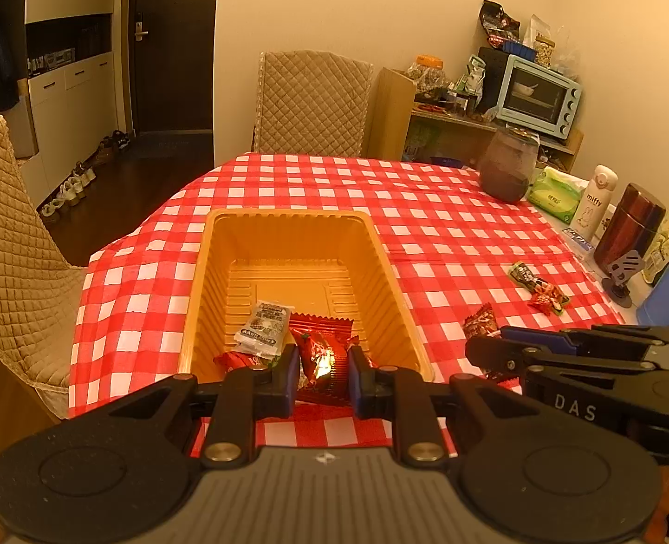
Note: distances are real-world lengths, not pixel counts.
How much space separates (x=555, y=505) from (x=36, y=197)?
8.085 feet

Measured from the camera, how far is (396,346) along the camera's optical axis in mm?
332

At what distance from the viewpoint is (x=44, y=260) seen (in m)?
0.711

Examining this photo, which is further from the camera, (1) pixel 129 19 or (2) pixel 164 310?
(1) pixel 129 19

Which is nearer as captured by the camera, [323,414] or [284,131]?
[323,414]

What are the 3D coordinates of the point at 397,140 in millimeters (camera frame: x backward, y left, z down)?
(-1240, -243, -501)

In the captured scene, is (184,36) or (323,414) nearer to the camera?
(323,414)

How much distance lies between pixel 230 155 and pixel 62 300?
1.043 metres

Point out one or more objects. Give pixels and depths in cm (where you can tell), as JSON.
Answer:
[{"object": "brown flask", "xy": [629, 228]}, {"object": "white bottle", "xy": [594, 202], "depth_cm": 60.5}, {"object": "yellow tray", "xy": [223, 272], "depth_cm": 41.2}, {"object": "red-and-white checked cloth", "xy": [427, 216], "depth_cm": 62.3}]

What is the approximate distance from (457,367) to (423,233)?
0.269 metres

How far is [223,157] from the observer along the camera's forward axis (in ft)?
5.001

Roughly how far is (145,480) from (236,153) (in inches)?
64.85

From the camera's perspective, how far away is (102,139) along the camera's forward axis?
90.57 inches

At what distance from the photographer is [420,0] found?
3.738ft

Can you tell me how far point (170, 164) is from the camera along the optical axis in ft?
7.640

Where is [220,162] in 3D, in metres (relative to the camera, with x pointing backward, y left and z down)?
(-1.536, 0.542, -0.524)

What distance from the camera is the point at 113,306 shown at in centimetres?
37.5

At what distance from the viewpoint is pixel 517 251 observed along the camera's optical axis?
582mm
